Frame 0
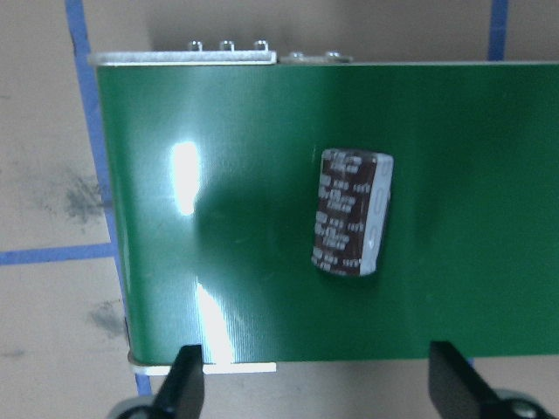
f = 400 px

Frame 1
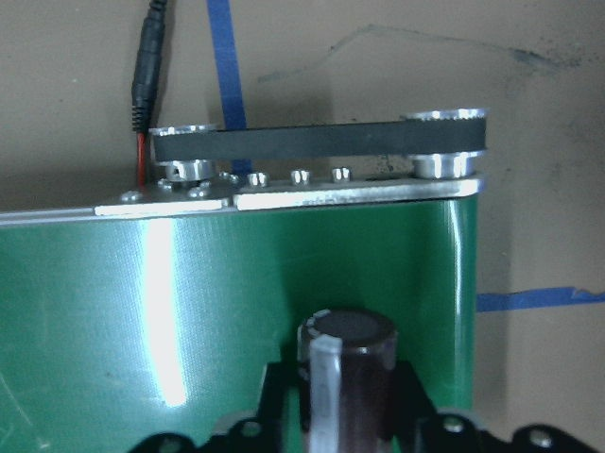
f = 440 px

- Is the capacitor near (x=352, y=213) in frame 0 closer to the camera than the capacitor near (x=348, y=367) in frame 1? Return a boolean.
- false
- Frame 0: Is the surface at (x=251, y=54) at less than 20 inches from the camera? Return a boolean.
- true
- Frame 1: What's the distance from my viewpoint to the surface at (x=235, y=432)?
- about 4.3 inches
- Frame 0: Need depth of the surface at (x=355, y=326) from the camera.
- about 8.4 inches
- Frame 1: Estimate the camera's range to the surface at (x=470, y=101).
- about 7.9 inches
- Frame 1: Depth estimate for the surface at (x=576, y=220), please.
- about 8.2 inches
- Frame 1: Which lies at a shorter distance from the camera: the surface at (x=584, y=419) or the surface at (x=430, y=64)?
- the surface at (x=430, y=64)
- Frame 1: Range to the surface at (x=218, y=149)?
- about 6.3 inches
